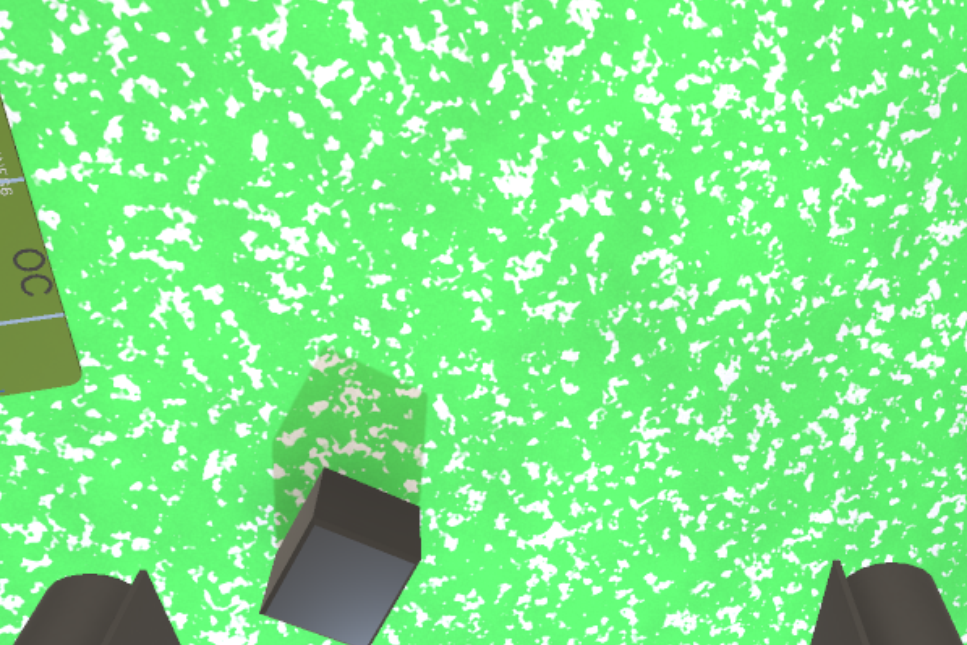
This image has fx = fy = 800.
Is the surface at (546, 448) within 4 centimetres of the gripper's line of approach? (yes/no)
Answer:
No.
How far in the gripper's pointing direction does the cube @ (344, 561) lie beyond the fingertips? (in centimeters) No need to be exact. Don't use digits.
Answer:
Six centimetres.
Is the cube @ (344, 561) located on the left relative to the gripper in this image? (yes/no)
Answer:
Yes.
